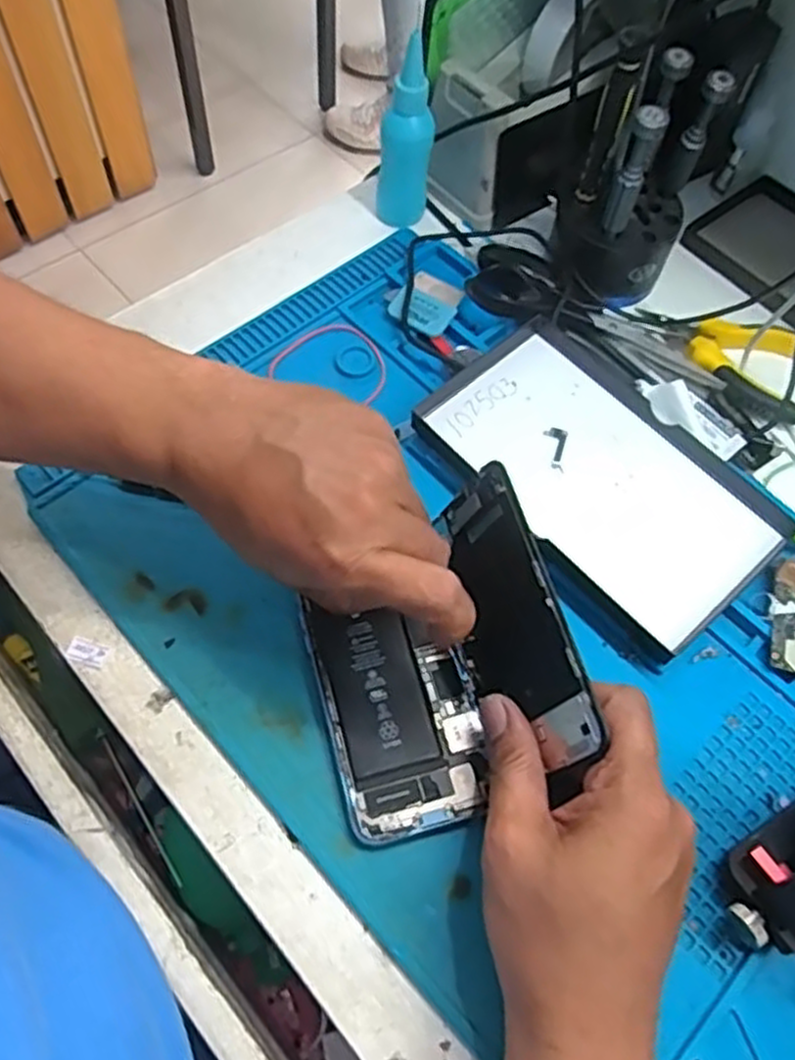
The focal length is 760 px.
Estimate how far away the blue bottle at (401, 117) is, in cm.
49.8
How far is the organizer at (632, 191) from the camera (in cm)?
46.5
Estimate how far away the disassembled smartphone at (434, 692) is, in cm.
35.5
